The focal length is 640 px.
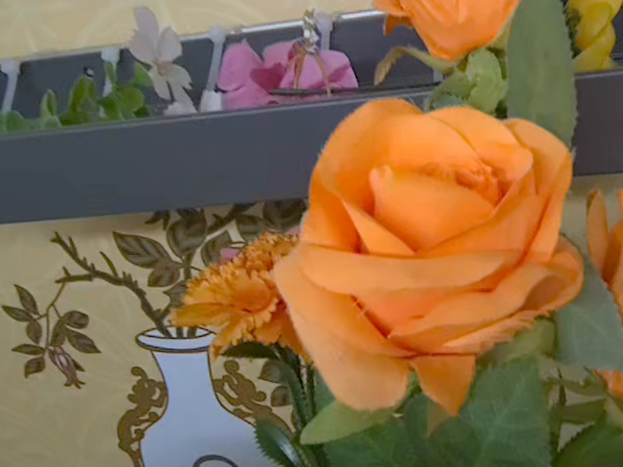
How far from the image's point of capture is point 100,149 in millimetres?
251

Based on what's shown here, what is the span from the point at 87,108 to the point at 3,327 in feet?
0.965

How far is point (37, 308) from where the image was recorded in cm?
52.9

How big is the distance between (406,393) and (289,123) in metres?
0.111

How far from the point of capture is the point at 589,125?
0.202 metres

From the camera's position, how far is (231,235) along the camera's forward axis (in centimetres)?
45.8

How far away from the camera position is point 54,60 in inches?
15.02

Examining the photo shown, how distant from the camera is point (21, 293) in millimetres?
526

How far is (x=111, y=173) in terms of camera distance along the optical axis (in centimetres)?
25.5

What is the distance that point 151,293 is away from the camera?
0.497 m

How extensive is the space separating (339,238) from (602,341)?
0.063 m

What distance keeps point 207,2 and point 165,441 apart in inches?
13.45

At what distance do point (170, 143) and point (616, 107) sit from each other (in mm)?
159

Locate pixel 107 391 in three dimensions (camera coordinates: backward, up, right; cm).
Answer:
(-55.4, -11.5, -15.6)

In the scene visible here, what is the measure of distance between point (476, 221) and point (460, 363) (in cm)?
2.9

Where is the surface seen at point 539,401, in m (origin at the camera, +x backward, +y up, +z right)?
(-0.144, -0.036, 0.053)

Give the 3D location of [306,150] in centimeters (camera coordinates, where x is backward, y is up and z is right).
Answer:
(-23.1, 2.8, 0.0)

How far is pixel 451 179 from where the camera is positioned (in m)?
0.141
